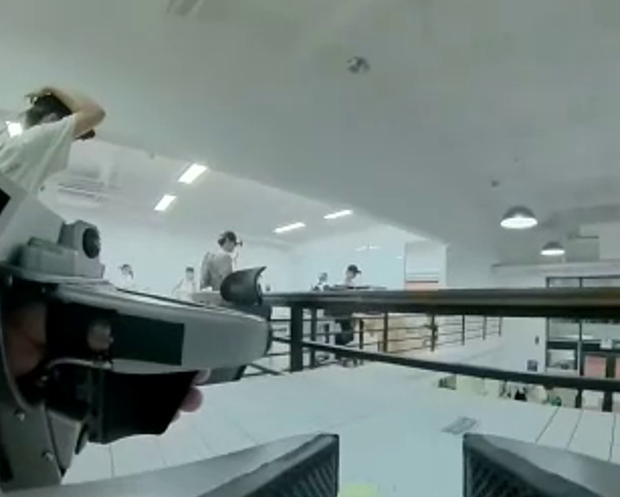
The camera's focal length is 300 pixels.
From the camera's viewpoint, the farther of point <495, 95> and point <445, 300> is point <495, 95>.
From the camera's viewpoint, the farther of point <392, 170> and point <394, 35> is point <392, 170>.
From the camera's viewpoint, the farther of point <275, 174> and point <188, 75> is point <275, 174>.
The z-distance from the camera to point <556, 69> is 7.5 feet.
